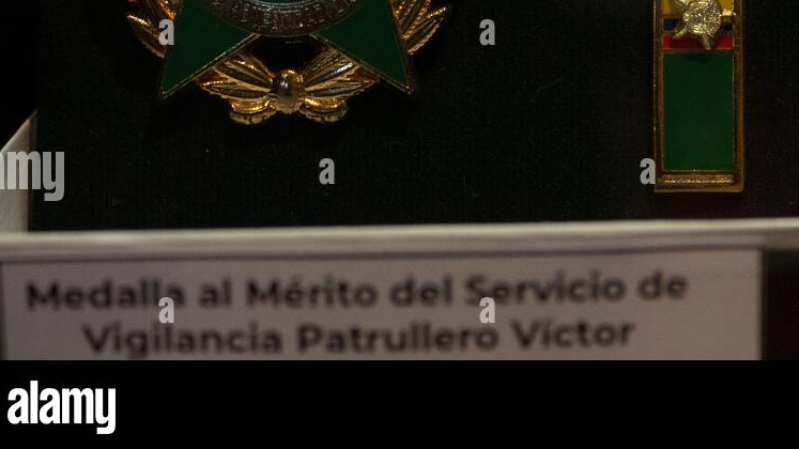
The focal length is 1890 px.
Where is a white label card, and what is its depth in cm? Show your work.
Location: (386, 306)
Edge pixels: (3, 311), (759, 306)
Apparent span = √((759 - 3)² + (311 - 306)²) = 756 px
Real span ≈ 8.2 cm
Distance from the camera = focal length × real span / apparent span = 1890 × 8.2 / 756 = 20.5 cm
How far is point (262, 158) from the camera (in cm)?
22.9
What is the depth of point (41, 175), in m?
0.23
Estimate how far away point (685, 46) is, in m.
0.23
